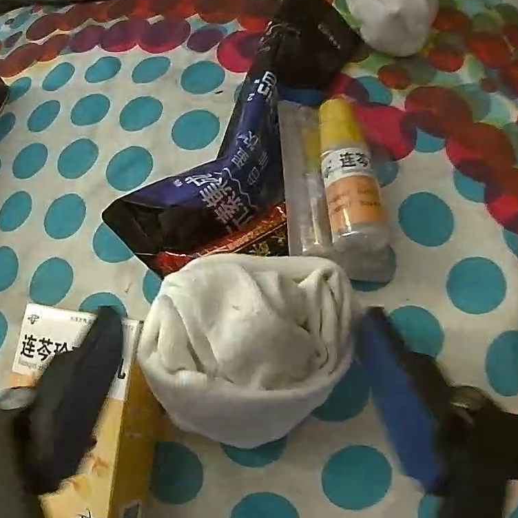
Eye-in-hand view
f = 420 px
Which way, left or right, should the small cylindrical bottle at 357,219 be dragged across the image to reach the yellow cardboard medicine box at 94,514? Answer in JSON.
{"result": "left"}

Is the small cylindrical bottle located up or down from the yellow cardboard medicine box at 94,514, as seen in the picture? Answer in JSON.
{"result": "up"}

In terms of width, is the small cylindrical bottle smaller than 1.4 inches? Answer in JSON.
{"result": true}

